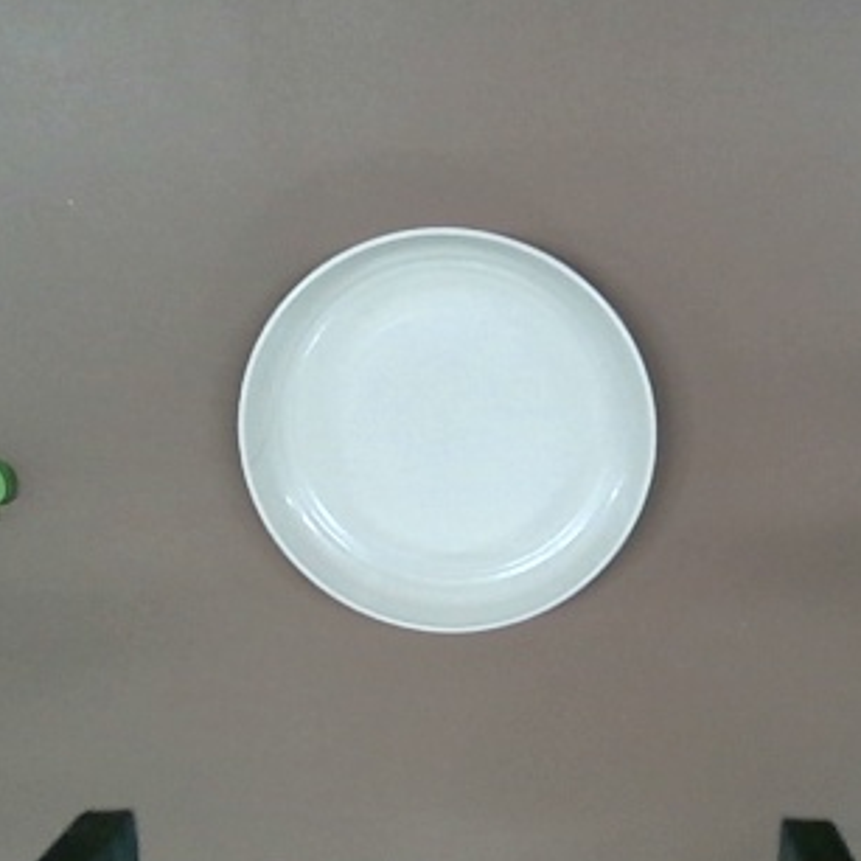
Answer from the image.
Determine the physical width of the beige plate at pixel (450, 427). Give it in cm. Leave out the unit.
19.9
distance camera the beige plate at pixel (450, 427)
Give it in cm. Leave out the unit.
53.3
